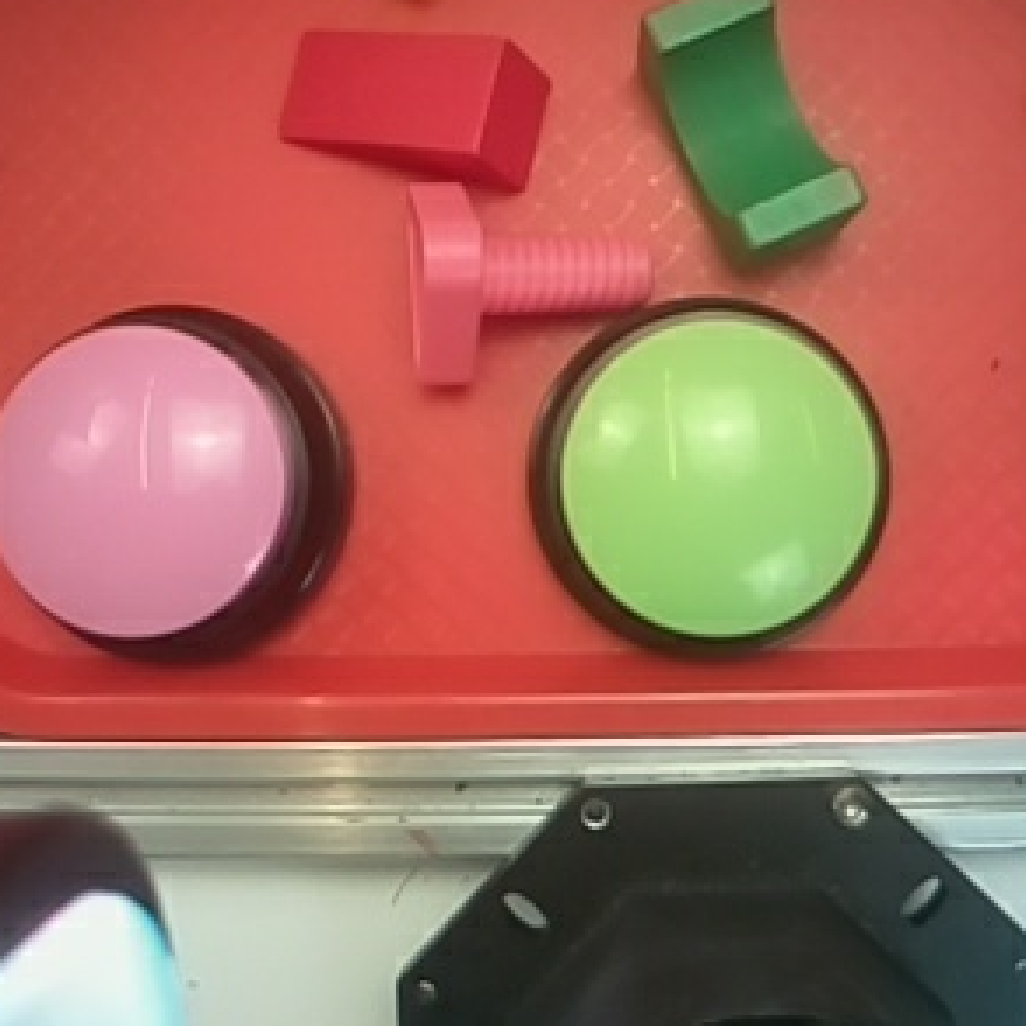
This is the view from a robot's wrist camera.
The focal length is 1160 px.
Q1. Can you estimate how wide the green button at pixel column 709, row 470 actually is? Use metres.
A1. 0.082 m

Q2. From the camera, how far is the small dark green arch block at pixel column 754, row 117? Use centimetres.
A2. 28.3 cm

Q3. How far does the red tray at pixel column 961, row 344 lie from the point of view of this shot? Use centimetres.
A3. 29.2 cm

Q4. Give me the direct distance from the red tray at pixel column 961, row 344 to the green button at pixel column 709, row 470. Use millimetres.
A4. 81 mm

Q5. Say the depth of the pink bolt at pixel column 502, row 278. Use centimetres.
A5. 26.9 cm

